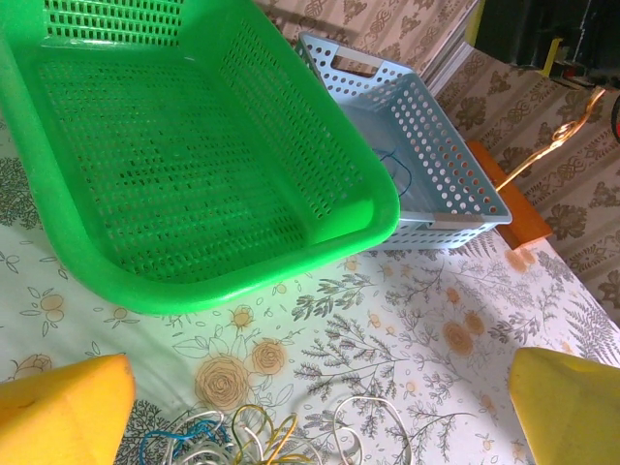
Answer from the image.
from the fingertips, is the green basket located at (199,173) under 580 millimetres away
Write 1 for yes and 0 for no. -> 1
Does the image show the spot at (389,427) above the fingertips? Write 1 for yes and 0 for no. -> 0
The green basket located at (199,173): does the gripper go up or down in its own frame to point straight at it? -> down
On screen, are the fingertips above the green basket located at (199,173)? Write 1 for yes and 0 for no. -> 0
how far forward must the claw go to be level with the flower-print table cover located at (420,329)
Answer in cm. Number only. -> 23.9
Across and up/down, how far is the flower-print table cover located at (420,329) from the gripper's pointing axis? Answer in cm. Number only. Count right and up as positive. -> 10.9, -18.9
